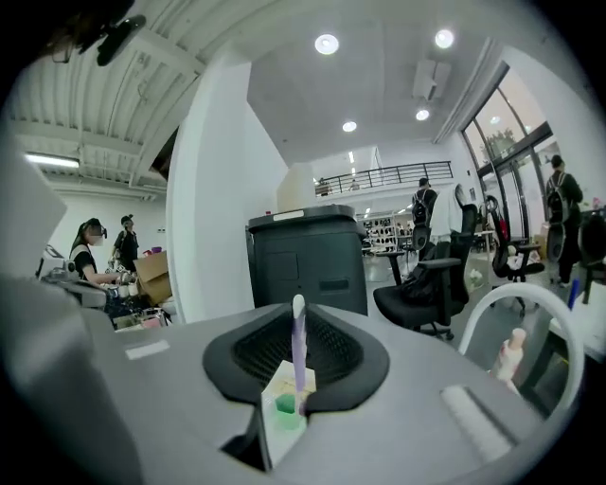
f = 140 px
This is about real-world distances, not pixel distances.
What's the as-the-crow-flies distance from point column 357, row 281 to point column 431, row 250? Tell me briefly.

Around 0.70 metres.

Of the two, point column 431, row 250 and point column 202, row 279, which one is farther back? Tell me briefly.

Point column 431, row 250, I'd say.

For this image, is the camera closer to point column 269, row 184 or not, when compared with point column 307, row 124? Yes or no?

yes

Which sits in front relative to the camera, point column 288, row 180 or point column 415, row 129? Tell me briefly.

Looks like point column 288, row 180.

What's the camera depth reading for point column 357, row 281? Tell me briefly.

Around 0.57 metres.

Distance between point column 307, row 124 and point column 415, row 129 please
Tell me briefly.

Around 4.26 metres.

